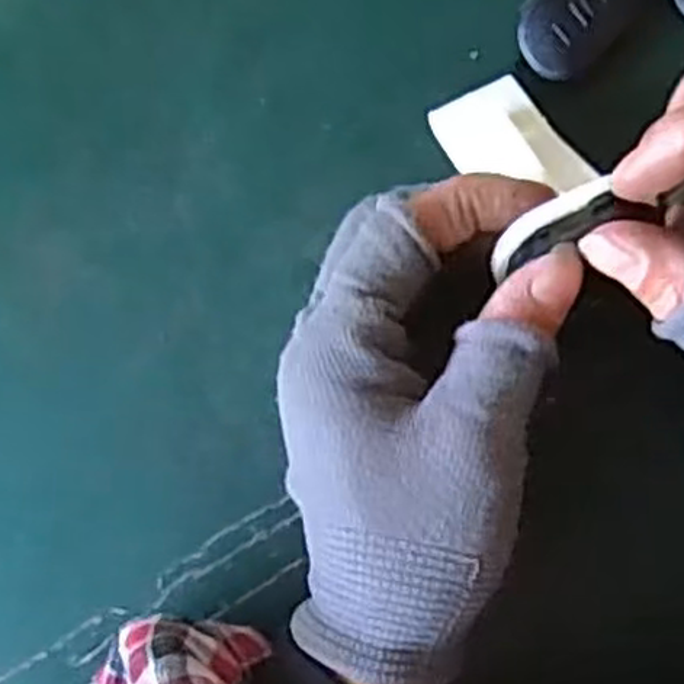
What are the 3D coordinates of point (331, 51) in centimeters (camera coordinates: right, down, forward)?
(-0.3, -9.6, 34.4)

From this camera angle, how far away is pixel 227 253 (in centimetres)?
34.1

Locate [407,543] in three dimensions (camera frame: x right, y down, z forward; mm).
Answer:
(16, 51, 252)

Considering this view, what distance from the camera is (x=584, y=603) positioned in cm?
55.5

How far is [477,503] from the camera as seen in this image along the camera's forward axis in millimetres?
248

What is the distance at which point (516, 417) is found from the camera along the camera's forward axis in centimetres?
25.6

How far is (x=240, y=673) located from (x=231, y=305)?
0.393 ft

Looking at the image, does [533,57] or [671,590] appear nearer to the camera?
[533,57]

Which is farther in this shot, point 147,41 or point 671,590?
point 671,590

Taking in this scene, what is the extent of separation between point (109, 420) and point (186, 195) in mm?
81

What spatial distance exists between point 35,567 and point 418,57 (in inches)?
8.53

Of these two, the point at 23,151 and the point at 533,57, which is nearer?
the point at 533,57

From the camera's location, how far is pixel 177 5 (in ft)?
1.170

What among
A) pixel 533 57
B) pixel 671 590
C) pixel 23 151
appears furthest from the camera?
pixel 671 590

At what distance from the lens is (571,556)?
1.831ft

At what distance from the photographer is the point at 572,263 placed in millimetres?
263

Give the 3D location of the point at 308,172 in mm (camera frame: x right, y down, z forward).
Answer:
(-11, -56, 341)

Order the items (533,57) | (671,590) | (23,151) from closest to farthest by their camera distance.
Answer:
1. (533,57)
2. (23,151)
3. (671,590)

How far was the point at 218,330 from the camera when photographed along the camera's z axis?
34.0 centimetres

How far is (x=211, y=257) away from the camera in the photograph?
0.342 meters

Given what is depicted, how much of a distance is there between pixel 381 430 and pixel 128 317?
0.128 metres

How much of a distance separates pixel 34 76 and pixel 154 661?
0.210 m

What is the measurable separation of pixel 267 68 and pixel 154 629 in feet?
0.611
